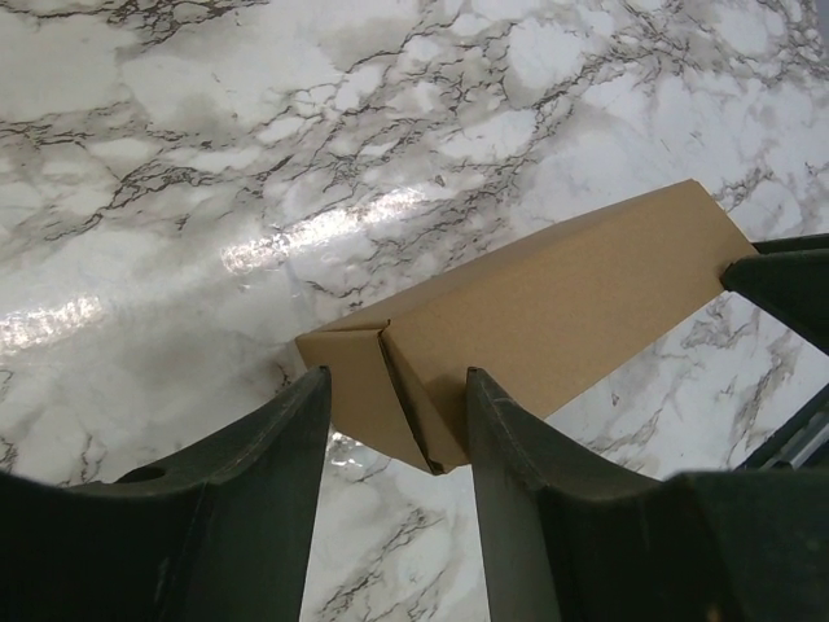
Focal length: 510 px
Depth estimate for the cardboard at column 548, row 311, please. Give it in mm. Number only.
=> 171
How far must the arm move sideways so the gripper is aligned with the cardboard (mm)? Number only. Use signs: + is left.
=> -50
